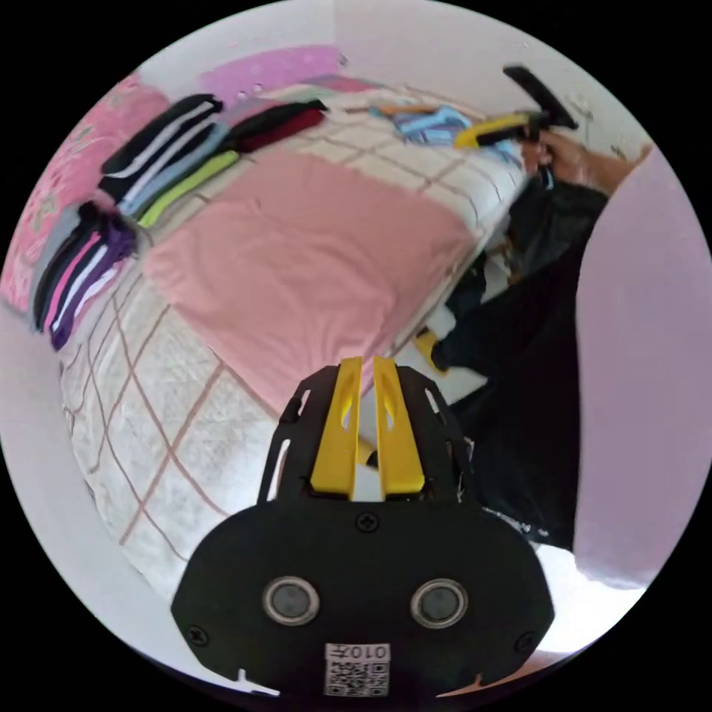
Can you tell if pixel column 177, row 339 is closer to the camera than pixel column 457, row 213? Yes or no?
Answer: yes
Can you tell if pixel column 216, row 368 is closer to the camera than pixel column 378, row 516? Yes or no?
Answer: no
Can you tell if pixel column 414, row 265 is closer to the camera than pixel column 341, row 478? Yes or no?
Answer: no
